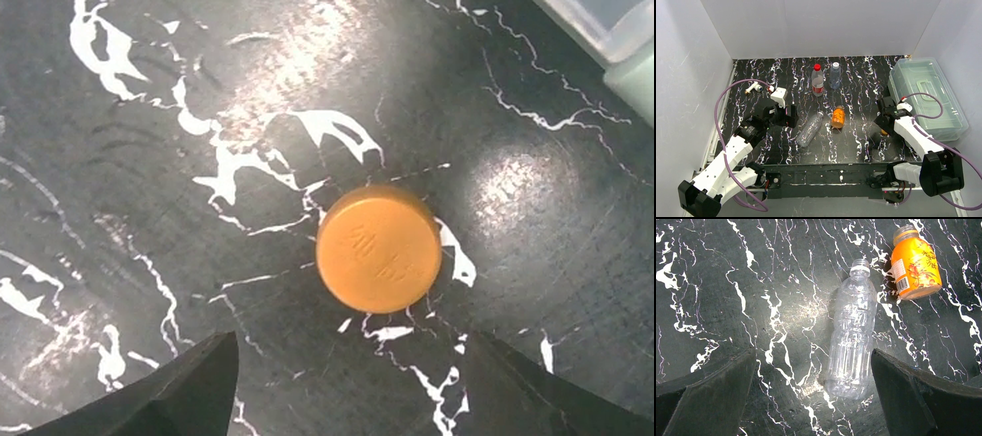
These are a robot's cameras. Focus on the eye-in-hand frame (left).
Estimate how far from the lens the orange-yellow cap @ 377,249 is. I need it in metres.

~0.178 metres

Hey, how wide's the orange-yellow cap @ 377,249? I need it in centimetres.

~3.9 centimetres

